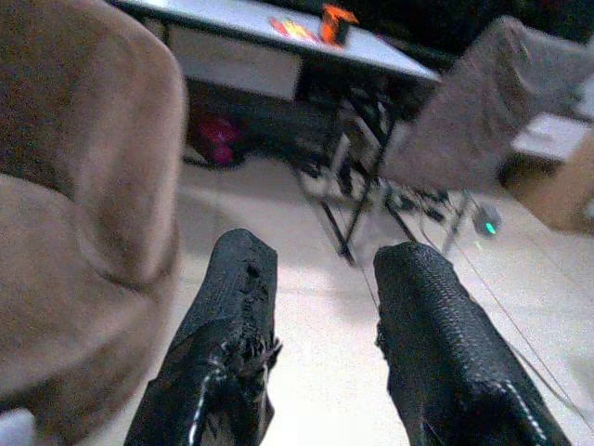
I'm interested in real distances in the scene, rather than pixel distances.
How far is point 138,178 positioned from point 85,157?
110 millimetres

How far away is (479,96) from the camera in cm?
100.9

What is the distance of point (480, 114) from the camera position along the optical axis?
105.8 cm

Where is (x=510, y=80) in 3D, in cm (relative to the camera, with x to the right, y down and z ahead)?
(53.6, -35.2, 94.3)

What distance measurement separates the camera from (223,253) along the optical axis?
8.3cm

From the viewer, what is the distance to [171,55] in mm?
692

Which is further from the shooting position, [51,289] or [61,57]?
[61,57]

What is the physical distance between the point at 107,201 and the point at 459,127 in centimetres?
96.4

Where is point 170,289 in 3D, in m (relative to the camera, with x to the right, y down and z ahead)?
(-0.248, 0.134, 0.729)

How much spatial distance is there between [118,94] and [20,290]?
335 mm

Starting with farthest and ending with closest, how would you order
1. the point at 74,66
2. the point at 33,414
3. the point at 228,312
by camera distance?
the point at 74,66 → the point at 33,414 → the point at 228,312

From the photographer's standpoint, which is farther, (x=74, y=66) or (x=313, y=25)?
(x=313, y=25)

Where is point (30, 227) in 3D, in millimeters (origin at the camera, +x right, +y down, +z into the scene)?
(-477, 12, 665)

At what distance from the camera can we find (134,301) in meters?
0.630

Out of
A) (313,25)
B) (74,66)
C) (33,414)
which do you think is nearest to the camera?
(33,414)

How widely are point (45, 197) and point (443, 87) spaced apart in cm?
98.0

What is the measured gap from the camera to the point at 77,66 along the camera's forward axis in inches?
26.86

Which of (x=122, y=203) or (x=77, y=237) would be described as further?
(x=77, y=237)

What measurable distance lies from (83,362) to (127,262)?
0.503ft

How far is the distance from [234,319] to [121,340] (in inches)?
24.52

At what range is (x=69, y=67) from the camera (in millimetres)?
687

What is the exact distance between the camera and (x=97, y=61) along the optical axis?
665 mm

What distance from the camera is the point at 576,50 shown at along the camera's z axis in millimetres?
925
